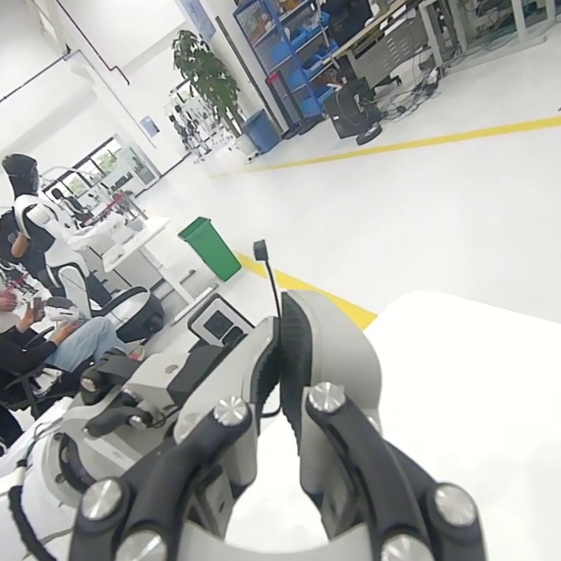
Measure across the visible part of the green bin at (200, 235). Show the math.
Actual size ≈ 49.1 cm
Edge pixels: (191, 224), (236, 272)
Size in the image = √((236 - 191)² + (272 - 224)²) = 66 px
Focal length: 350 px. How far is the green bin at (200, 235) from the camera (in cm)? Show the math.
Depth = focal length × actual size / size in the image = 350 × 49.1 / 66 = 260.4 cm
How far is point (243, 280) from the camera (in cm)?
260.6
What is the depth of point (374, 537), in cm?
6.2
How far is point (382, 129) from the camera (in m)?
3.255
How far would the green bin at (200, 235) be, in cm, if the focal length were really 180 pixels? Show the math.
Depth = focal length × actual size / size in the image = 180 × 49.1 / 66 = 133.9 cm
